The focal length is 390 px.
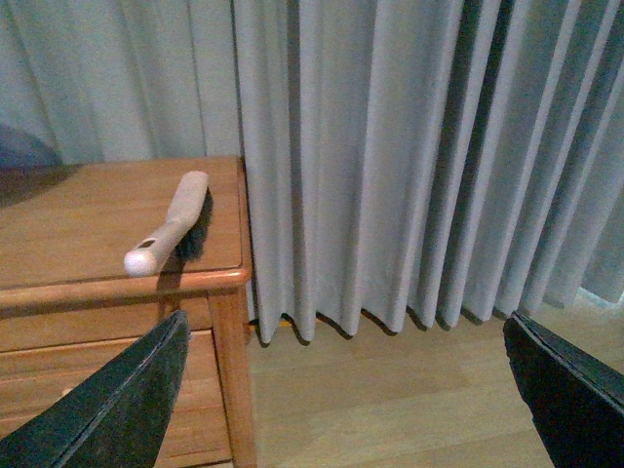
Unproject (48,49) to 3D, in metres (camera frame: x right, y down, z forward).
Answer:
(-0.445, -0.321, 0.649)

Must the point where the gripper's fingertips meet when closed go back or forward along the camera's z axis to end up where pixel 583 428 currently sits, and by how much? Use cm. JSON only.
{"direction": "back", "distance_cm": 2.5}

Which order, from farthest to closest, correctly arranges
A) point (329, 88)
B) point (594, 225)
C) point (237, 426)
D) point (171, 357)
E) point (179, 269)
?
point (594, 225) → point (329, 88) → point (237, 426) → point (179, 269) → point (171, 357)

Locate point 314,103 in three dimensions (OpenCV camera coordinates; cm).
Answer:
(0.5, -25.2, 72.4)

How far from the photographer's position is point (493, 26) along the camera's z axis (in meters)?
0.69

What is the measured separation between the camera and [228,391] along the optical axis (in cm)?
55.9

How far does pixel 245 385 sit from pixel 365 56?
60.5 centimetres

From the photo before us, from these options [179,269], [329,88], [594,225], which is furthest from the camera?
[594,225]

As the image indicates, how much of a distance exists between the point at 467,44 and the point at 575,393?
2.562 ft

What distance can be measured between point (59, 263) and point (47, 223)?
12.1cm

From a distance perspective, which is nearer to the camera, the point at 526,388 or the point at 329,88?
the point at 526,388

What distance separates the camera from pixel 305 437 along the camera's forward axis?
31.11 inches

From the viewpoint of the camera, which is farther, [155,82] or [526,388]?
[155,82]

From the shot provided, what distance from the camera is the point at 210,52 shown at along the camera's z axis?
67.7 centimetres

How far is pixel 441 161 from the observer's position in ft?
2.76

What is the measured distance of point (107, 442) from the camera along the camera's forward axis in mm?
67

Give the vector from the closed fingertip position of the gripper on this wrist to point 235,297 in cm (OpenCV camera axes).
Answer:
(-10.1, 5.0, 37.6)

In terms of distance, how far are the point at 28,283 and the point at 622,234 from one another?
1.33 metres

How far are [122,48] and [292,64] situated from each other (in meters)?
0.29

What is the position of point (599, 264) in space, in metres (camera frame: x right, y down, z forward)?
(0.854, 0.077, 1.142)

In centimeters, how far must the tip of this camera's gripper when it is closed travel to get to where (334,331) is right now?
97.5

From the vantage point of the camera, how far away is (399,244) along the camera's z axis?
3.048ft

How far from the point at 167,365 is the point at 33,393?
1.821ft

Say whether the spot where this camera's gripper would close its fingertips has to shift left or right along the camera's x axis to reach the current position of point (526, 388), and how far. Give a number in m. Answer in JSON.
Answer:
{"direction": "right", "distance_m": 0.043}

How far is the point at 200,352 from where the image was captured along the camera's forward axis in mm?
510

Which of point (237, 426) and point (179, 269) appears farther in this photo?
point (237, 426)

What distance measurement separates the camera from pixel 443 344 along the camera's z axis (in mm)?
1010
